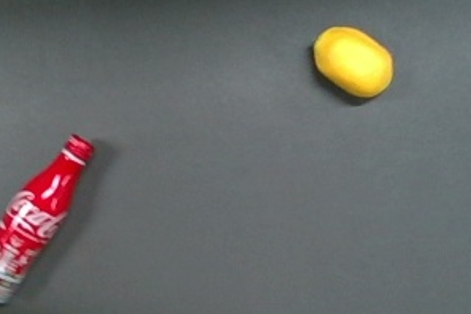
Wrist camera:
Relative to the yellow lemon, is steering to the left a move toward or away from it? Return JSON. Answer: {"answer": "away from"}
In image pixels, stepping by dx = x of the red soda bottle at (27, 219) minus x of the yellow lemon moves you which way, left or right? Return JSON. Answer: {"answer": "left"}
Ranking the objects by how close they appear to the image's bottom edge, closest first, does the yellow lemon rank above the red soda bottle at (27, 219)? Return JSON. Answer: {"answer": "no"}
